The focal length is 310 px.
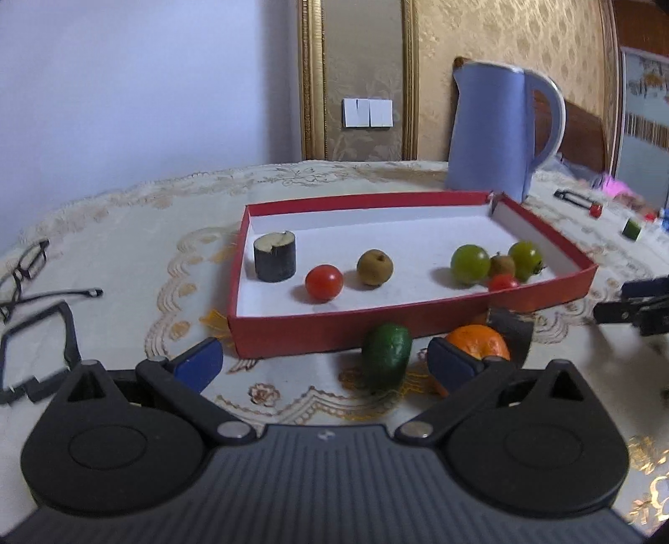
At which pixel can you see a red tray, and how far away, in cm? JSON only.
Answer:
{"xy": [418, 322], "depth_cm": 18.2}

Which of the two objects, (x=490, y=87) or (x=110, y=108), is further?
(x=110, y=108)

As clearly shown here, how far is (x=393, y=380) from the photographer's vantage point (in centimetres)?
15.2

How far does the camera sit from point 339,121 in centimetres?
84.9

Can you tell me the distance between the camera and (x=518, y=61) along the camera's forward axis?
1.052 metres

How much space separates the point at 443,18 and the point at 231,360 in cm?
128.3

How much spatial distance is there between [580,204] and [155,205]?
2.547ft

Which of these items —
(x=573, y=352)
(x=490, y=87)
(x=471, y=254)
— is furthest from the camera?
(x=490, y=87)

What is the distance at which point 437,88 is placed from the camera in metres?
0.962

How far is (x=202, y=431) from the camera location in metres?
0.060

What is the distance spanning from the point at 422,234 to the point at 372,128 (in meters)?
0.699

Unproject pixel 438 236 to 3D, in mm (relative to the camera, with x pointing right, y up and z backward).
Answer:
(120, 31, -318)

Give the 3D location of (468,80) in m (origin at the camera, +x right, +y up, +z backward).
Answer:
(0.225, 0.292, -0.396)

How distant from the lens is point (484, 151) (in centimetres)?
41.6

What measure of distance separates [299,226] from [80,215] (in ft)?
1.408

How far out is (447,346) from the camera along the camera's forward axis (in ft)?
0.379

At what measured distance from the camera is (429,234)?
1.053 ft

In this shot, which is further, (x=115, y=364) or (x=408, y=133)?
(x=408, y=133)
